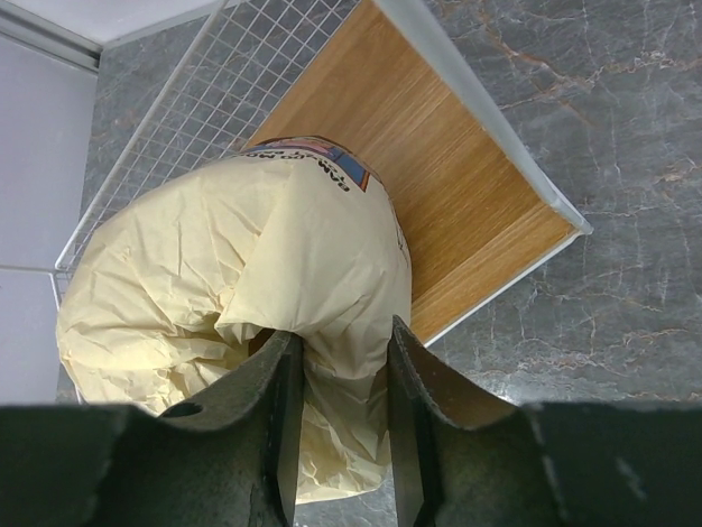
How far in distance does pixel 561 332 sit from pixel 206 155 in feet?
0.975

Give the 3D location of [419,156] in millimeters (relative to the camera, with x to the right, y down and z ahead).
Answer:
(37, -58, 237)

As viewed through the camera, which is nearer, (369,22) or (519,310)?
(519,310)

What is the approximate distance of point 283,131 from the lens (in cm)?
29.8

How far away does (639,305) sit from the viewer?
186mm

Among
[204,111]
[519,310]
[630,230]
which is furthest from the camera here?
[204,111]

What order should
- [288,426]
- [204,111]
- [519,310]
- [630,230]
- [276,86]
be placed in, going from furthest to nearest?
[204,111] > [276,86] > [519,310] > [630,230] > [288,426]

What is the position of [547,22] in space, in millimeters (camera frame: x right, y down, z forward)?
(98, -120, 217)

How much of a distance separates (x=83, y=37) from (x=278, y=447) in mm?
607

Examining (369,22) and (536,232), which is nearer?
(536,232)

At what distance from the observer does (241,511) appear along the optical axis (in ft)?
0.207

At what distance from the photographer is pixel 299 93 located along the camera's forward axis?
291mm

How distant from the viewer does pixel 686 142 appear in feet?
0.594

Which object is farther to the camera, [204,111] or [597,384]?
[204,111]

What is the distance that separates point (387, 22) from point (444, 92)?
0.063 meters

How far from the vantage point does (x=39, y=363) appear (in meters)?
0.524

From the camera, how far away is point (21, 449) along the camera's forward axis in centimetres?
3.2

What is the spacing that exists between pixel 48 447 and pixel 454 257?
205 millimetres

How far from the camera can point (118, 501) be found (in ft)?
0.110

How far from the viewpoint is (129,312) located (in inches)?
4.85

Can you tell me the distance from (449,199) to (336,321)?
13.0 centimetres

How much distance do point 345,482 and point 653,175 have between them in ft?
0.580

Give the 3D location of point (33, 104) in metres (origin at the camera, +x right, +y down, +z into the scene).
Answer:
(-0.368, -0.184, 0.502)
